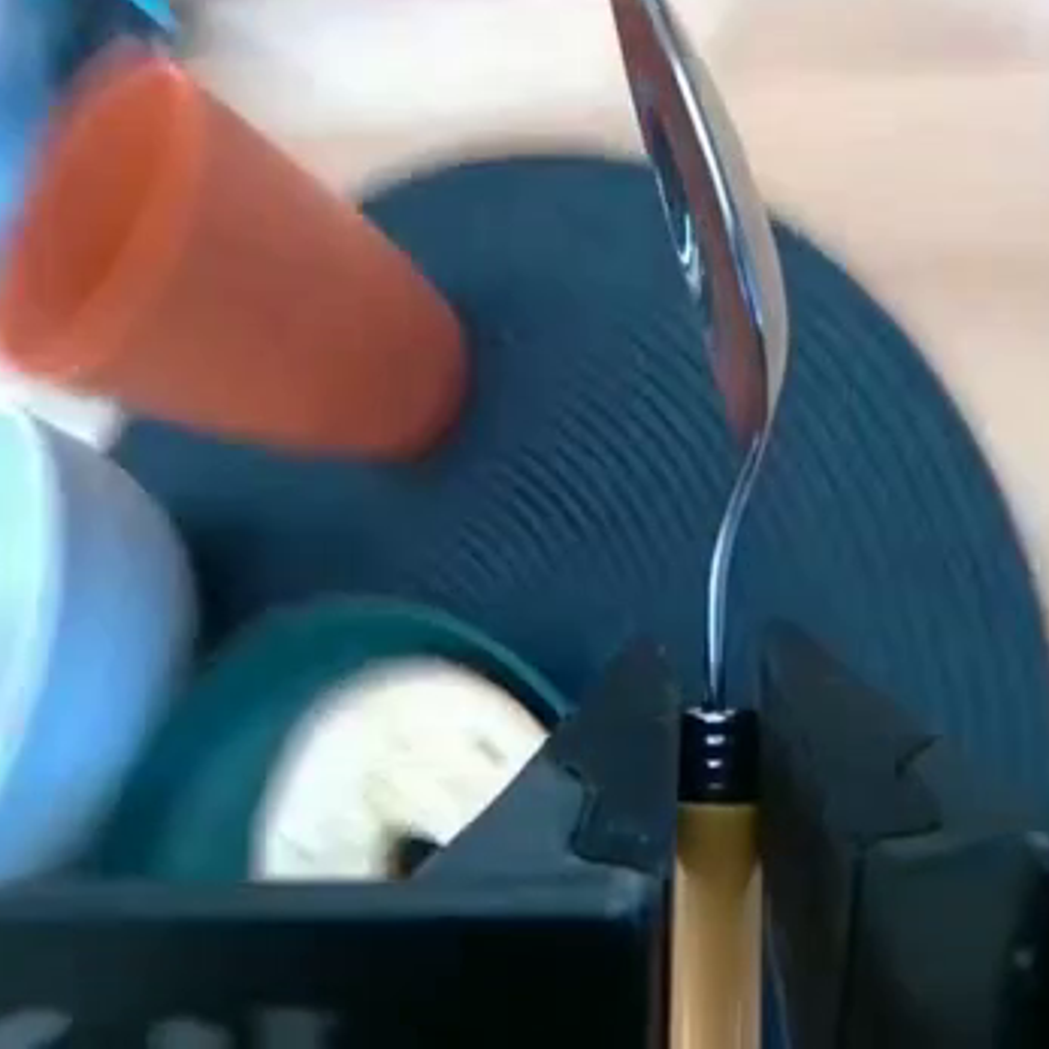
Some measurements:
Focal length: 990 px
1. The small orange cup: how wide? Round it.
About 3 in across.
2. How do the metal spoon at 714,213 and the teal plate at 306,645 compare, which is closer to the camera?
It looks like the metal spoon is nearer.
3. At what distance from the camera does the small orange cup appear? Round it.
The camera is 8 in from the small orange cup.
